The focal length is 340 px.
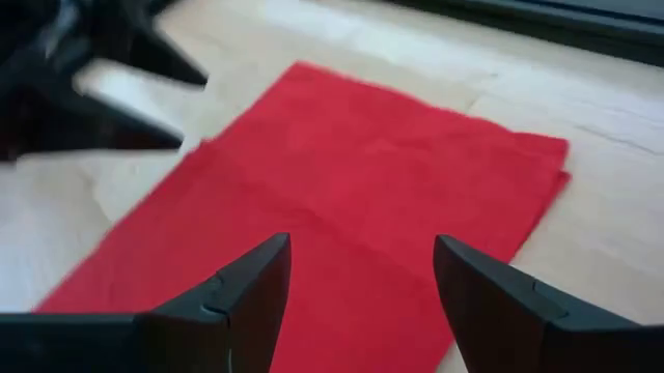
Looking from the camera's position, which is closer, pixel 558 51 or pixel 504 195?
pixel 504 195

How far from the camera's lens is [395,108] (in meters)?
0.24

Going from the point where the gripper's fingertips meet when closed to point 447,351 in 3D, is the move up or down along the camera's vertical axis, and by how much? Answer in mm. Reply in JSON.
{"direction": "down", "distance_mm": 56}

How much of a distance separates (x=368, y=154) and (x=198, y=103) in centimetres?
18.0

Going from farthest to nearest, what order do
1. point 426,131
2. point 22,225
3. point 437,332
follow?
1. point 22,225
2. point 426,131
3. point 437,332

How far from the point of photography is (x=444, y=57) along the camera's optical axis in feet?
0.83

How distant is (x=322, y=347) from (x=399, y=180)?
4.08 inches

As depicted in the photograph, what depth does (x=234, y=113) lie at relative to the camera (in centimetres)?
28.6

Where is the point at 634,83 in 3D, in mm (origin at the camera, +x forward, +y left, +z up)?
(200, -180, 63)

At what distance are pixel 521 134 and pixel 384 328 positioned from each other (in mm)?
138

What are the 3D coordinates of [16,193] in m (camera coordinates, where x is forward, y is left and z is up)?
(0.312, 0.298, -0.005)

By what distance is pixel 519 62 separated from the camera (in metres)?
0.23

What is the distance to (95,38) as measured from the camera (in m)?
0.22

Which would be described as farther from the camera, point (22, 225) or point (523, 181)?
point (22, 225)

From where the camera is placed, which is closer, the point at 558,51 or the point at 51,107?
the point at 51,107

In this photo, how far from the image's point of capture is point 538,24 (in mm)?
236

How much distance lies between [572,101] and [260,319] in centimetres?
22.4

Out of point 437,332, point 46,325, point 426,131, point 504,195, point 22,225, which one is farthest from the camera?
point 22,225

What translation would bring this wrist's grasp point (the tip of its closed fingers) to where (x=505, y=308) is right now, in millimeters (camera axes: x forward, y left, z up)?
(-40, -25, -6)

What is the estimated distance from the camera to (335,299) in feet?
0.58

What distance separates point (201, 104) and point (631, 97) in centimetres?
31.6

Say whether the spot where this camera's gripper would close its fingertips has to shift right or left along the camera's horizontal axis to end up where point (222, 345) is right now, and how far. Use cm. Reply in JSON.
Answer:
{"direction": "left", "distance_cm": 2.9}

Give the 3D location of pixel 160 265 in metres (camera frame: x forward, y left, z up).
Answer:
(0.220, 0.115, -0.051)

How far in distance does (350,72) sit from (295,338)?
0.666ft

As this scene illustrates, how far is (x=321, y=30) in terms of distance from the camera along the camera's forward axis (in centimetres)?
31.9

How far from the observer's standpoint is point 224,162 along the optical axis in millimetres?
256

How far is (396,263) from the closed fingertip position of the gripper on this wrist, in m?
0.08
